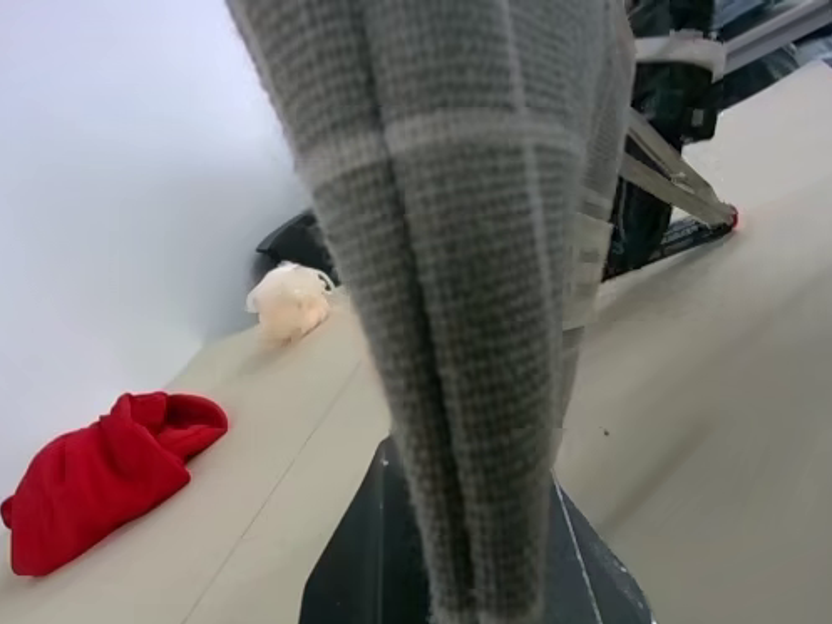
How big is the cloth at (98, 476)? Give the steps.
True size ≈ 17.0 cm
Edges: (12, 532), (212, 403)
Apparent size = √((212 - 12)² + (532 - 403)²) = 238 px
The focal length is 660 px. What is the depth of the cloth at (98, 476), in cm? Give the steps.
Depth = focal length · true size / apparent size = 660 · 17.0 / 238 = 47.1 cm
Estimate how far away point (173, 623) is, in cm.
32.5
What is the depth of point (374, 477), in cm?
8.2
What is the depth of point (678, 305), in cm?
32.7
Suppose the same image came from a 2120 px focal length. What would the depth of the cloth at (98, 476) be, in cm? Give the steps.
Depth = focal length · true size / apparent size = 2120 · 17.0 / 238 = 151.4 cm
